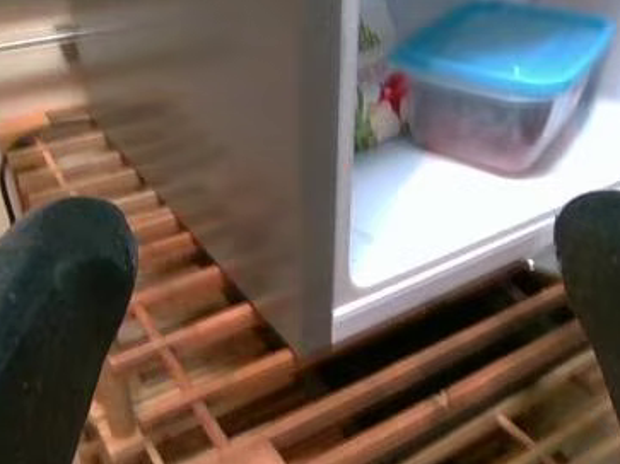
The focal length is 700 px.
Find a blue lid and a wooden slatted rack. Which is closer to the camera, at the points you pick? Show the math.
Blue lid: at (552, 52), depth ≈ 51.5 cm
Wooden slatted rack: at (369, 444), depth ≈ 35.5 cm
Depths: 35.5 < 51.5
Answer: wooden slatted rack
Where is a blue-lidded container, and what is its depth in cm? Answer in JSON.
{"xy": [499, 70], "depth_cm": 48.3}
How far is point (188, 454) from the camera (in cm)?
37.7
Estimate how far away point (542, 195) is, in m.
0.494
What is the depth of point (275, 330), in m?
0.414
